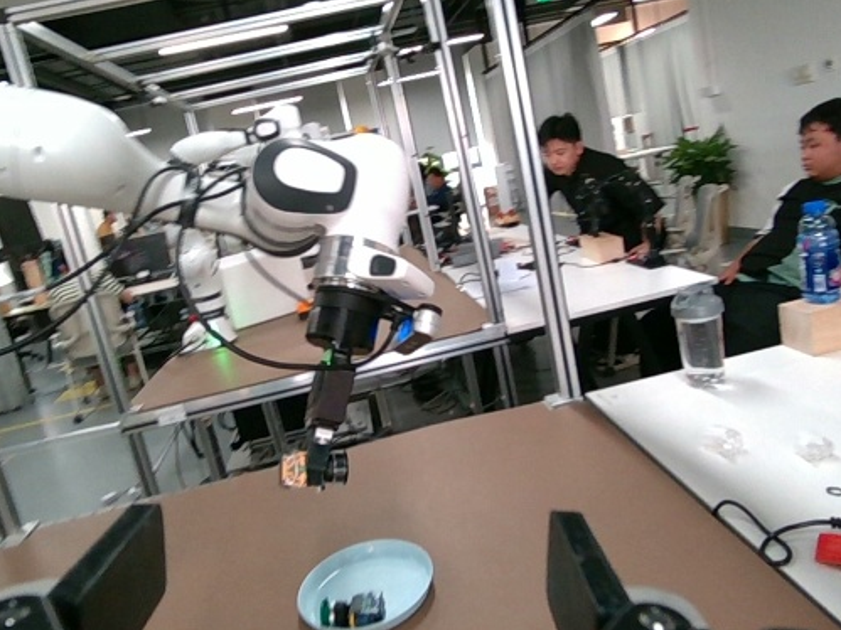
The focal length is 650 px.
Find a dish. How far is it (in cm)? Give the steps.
Position in the image: (410, 553)
Endpoints: (299, 612), (432, 567)
Apparent size = √((432 - 299)² + (612 - 567)²) = 140 px
Physical size ≈ 18.3 cm
Distance from the camera = focal length · physical size / apparent size = 650 · 18.3 / 140 = 85.0 cm
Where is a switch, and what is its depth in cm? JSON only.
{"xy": [295, 469], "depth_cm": 66.0}
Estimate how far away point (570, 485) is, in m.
1.04
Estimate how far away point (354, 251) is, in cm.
60.6
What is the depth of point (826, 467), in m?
0.94
